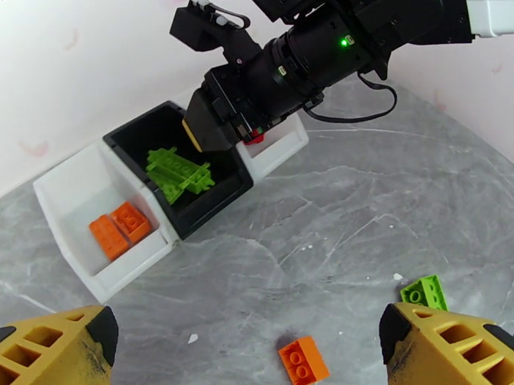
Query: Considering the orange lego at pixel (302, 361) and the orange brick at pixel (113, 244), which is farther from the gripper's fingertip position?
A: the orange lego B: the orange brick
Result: B
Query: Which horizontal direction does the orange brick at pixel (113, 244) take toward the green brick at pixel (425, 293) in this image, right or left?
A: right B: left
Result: A
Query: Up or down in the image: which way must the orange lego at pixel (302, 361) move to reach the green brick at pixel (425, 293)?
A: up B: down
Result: A
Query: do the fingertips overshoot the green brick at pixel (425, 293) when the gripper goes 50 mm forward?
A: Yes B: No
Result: B
